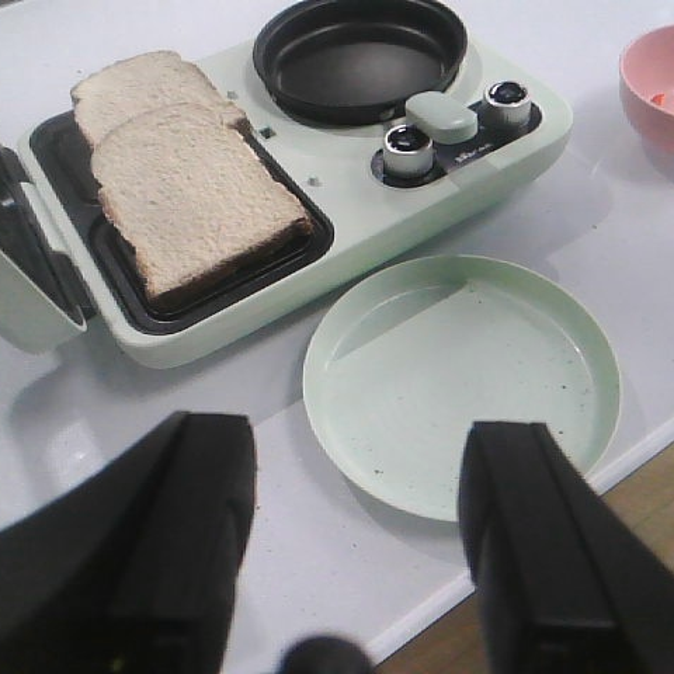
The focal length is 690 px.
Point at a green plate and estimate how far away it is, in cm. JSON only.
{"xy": [440, 344], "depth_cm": 44.1}
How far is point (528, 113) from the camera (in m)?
0.484
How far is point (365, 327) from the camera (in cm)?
45.2
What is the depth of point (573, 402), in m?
0.407
